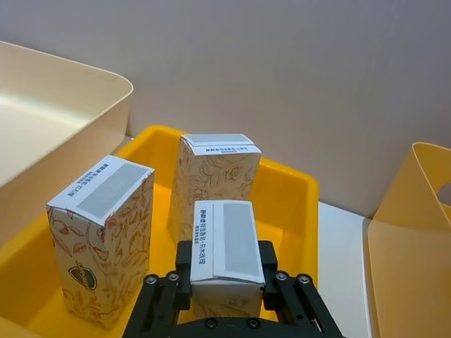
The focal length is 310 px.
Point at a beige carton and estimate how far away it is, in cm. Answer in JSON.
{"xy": [99, 218], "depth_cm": 15.9}
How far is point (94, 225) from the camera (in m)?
0.16
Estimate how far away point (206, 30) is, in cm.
34.6
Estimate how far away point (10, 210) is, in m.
0.21
